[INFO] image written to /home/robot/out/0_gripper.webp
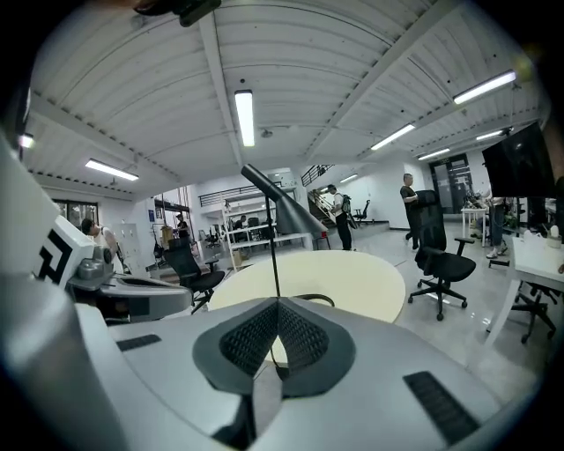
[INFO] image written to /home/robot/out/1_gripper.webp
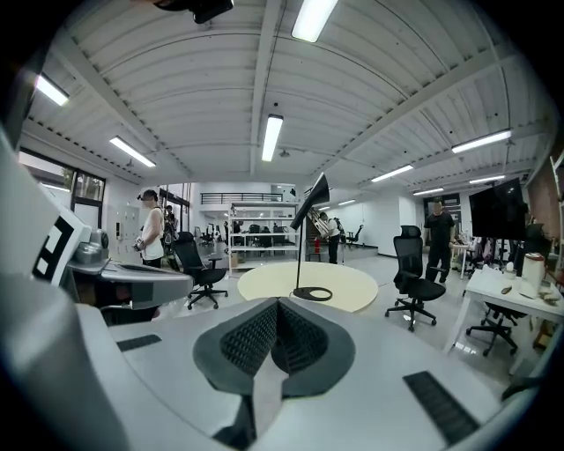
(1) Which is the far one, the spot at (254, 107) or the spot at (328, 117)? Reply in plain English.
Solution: The spot at (328, 117) is deeper.
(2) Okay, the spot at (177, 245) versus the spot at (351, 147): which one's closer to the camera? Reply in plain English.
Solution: The spot at (177, 245).
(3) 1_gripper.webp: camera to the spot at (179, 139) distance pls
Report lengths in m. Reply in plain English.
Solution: Close to 1.96 metres.
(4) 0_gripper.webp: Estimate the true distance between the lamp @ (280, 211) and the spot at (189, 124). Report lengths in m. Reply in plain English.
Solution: 2.54 metres or so.
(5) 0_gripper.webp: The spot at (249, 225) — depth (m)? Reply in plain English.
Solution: The depth is 3.42 metres.
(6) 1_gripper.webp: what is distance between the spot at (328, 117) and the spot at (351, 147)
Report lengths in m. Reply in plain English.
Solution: 0.92 metres
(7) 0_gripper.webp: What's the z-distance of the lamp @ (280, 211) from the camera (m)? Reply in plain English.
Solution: 0.40 metres.
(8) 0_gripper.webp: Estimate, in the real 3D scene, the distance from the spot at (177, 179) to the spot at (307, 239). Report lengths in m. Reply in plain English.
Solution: It's about 4.20 metres.
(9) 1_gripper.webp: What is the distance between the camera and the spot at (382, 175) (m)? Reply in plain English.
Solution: The depth is 2.86 metres.
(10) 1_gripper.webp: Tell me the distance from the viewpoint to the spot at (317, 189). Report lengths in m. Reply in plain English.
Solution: It's 0.63 metres away.
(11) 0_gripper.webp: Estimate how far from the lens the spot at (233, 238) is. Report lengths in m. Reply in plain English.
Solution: The camera is 3.69 metres from the spot at (233, 238).
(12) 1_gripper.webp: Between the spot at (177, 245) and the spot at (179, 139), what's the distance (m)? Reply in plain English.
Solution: Estimated: 2.07 metres.
